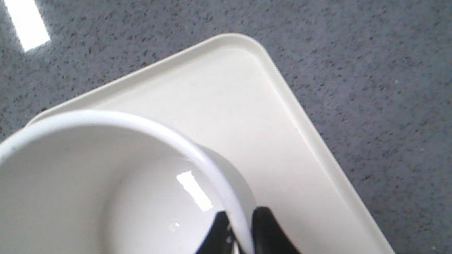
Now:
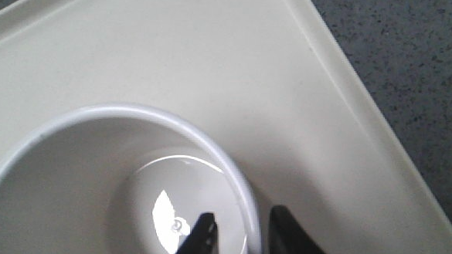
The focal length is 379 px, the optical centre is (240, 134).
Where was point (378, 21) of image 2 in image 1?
[340, 113]
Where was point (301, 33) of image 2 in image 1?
[290, 119]
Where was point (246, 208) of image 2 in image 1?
moved
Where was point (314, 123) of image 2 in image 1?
[299, 178]
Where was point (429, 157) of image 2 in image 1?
[376, 204]
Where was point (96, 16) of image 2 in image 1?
[149, 102]
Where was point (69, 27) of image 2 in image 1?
[130, 109]
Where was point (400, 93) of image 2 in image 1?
[356, 160]
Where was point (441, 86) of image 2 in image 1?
[382, 157]
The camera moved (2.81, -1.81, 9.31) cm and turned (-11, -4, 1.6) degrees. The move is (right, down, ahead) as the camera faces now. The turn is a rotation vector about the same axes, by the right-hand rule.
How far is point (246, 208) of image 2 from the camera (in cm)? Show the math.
In image 1: it moved, so can't triangulate
Depth by eye ≈ 11.3 cm
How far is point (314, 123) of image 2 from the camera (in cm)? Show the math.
In image 1: (299, 178)
Lens distortion: small
With the camera's turn undone = (299, 178) rotated by (11, 4, -1.6) degrees = (326, 103)
Parallax in y = 103 - 123 = -20 px
Pixels from centre = 103 - 134 = -31 px
Depth = (focal length × move down - pixels from centre × move ahead) / parallax = (379 × (-1.81) - (-31) × 9.31) / (-20) = (-685.99 - (-288.61)) / (-20) = -397.38 / (-20) = 19.9 cm
